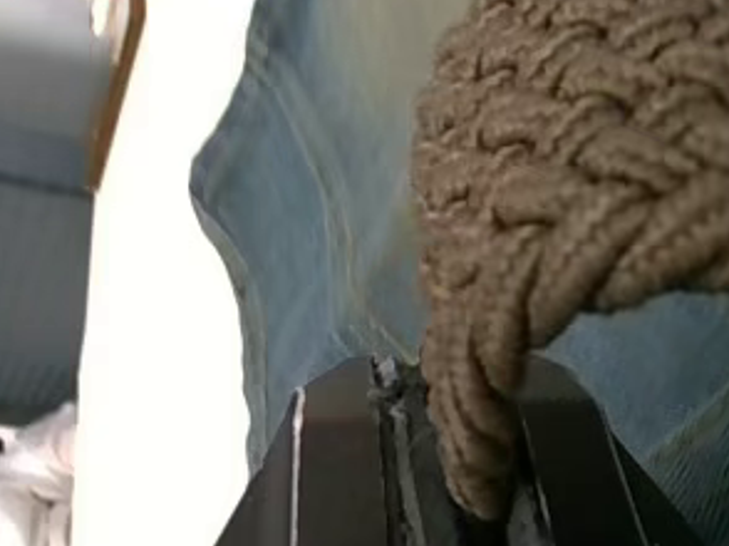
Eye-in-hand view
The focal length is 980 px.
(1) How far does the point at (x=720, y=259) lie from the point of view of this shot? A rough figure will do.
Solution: 6 cm
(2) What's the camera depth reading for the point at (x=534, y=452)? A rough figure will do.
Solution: 7 cm
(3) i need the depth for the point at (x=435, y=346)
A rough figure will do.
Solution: 7 cm
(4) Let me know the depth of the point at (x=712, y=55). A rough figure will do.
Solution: 6 cm
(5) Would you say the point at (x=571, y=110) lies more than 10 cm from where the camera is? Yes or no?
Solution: no
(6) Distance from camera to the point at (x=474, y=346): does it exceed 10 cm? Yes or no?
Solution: no
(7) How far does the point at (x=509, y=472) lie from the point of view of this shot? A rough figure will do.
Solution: 7 cm
